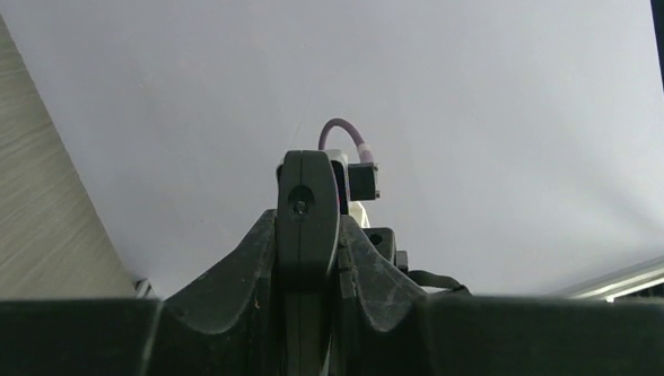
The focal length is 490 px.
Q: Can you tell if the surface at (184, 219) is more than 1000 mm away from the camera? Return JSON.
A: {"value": false}
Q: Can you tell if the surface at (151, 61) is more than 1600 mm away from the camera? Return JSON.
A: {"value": false}
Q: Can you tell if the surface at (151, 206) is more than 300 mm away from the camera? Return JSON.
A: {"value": true}
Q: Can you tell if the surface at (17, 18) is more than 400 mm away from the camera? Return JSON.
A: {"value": true}
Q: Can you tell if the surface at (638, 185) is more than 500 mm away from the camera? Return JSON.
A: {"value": true}
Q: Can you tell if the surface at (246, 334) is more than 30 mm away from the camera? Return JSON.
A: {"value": true}
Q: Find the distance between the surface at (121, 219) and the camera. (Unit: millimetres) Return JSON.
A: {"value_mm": 772}
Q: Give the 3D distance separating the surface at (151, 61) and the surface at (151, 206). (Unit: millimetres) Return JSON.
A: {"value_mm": 228}
